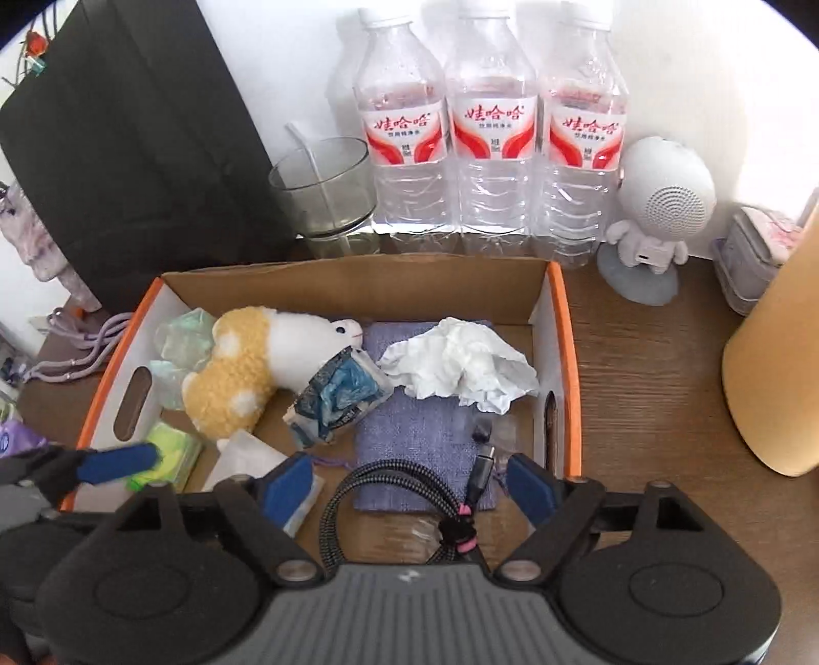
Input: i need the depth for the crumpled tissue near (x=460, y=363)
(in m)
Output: 0.222
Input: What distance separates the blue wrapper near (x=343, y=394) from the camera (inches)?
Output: 8.5
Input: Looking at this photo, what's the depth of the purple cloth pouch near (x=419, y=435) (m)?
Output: 0.231
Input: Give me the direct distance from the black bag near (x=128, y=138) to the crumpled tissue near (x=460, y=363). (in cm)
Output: 26.9
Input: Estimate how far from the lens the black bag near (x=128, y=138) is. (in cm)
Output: 16.4
